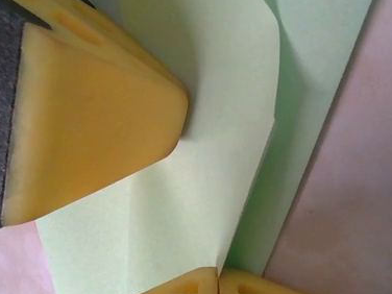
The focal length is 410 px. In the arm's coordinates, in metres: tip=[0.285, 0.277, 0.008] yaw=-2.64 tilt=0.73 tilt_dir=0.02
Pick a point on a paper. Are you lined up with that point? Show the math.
Paper: at (194, 37)
Where the gripper would land if lowered straight down: (220, 287)
Gap right in the image ~ -0.006 m
Gap up in the image ~ 0.057 m
Image right, in the arm's axes = (cos(yaw), sin(yaw)) = (cos(-2.64), sin(-2.64)) = (-0.877, -0.481)
Image up, in the arm's axes = (-sin(yaw), cos(yaw)) = (0.481, -0.877)
Move = gap right * image right + gap up * image up = -0.006 * (-0.877, -0.481) + 0.057 * (0.481, -0.877) = (0.033, -0.047) m
Target = tip + move = (0.285, 0.277) + (0.033, -0.047) = (0.318, 0.230) m
Distance to move = sqrt(0.033**2 + (-0.047)**2) = 0.057 m
Lined up (within 0.02 m)? 0.057 >= 0.02, so no
